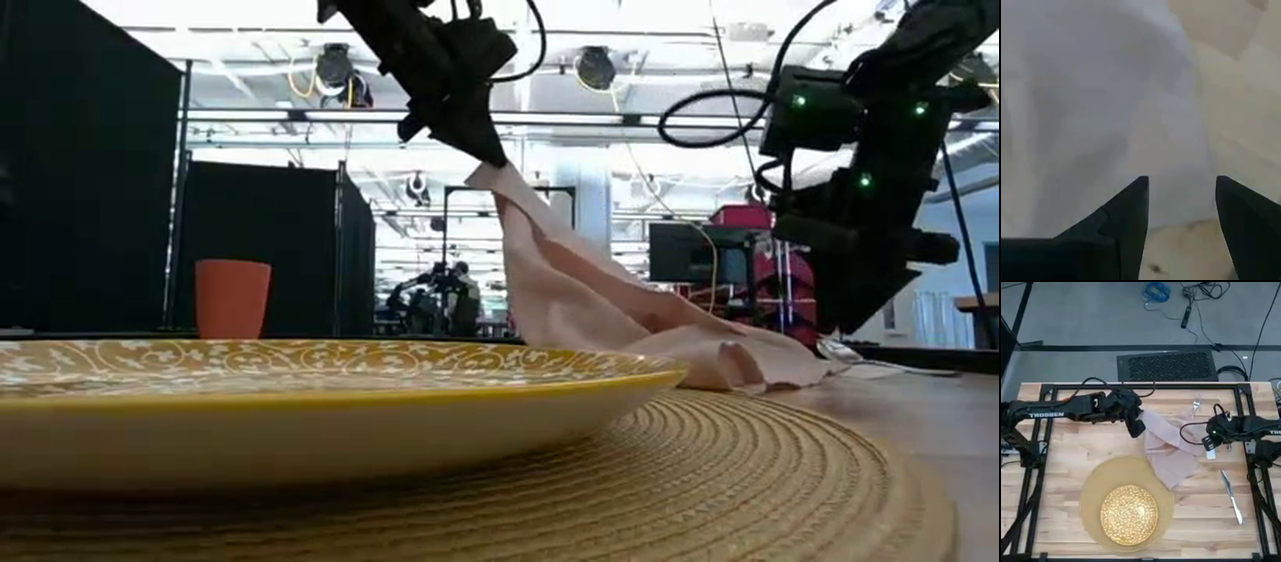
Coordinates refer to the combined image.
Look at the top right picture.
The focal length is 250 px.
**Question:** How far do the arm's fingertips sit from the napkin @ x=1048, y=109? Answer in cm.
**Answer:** 9

